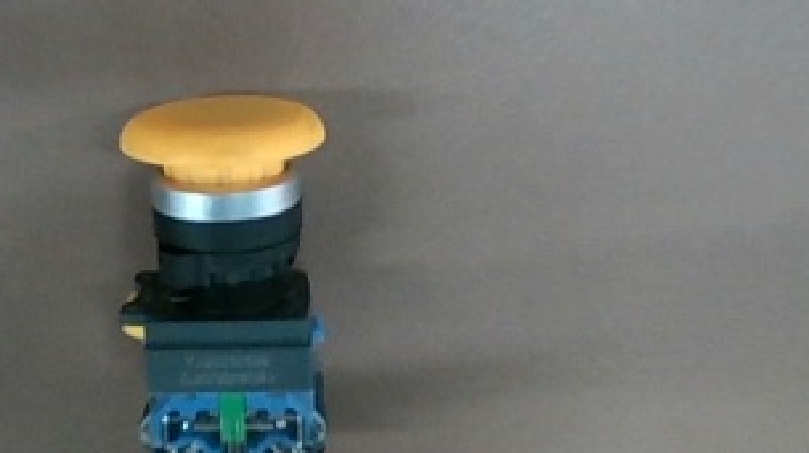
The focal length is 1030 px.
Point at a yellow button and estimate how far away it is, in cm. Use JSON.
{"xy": [210, 141], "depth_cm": 19.3}
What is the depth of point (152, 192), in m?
0.201
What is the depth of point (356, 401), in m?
0.236
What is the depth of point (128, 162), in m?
0.222
